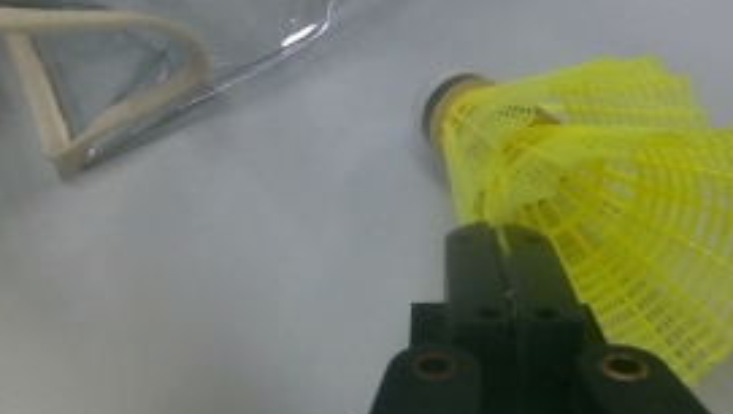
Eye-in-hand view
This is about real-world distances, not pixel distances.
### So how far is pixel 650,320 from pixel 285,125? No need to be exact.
6in.

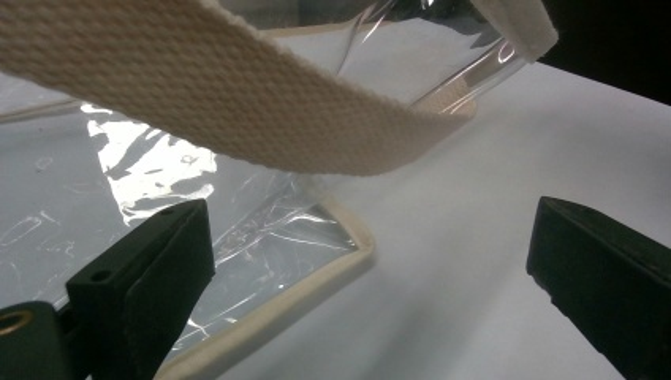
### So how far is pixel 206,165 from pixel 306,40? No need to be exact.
12in.

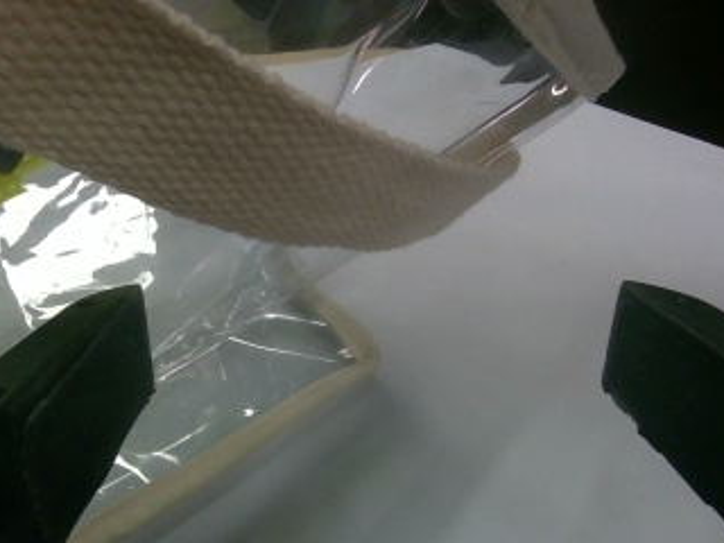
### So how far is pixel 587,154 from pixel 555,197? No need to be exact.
4in.

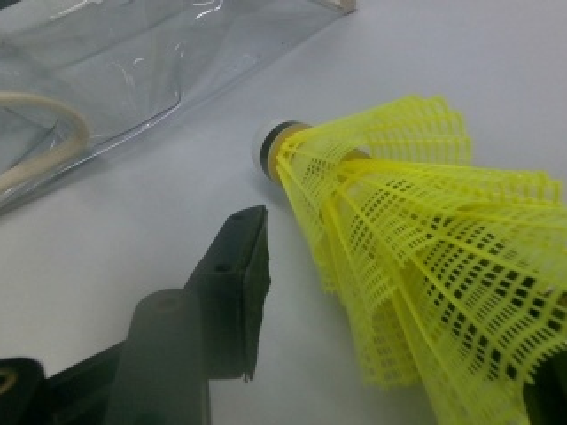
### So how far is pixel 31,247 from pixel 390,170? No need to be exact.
6in.

